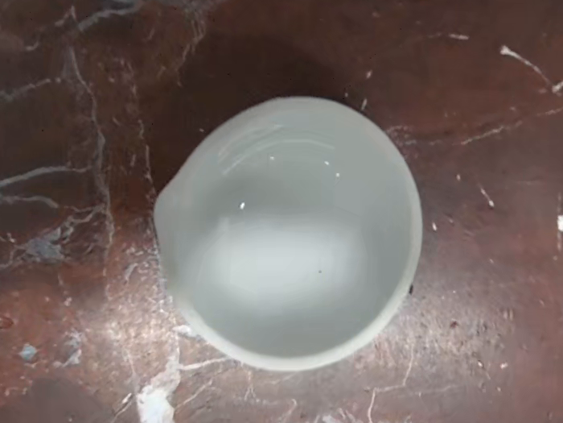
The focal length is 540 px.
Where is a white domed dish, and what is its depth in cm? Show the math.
Position in the image: (289, 208)
Opposite edges: (184, 314), (401, 156)
Size in the image = √((401 − 184)² + (314 − 156)²) = 268 px
True size ≈ 6.5 cm
Depth = focal length × true size ÷ size in the image = 540 × 6.5 ÷ 268 = 13.1 cm
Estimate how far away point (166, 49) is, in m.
0.138
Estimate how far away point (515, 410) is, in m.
0.192
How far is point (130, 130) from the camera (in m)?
0.142
